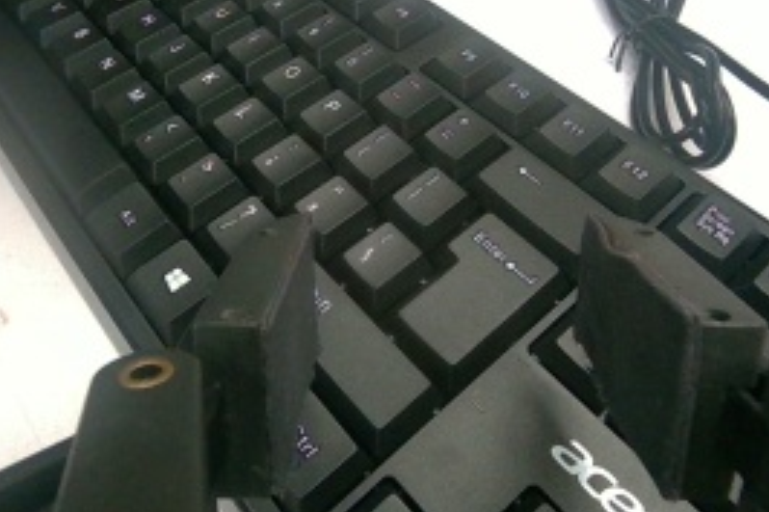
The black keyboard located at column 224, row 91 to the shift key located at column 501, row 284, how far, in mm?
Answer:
Approx. 94 millimeters
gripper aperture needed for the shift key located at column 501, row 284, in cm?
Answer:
Approx. 1.9 centimeters
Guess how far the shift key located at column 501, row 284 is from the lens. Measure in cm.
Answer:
Approx. 13.5 centimeters
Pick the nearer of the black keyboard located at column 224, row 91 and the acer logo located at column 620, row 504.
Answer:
The acer logo
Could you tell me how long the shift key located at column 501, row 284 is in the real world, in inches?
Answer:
Approx. 1.4 inches
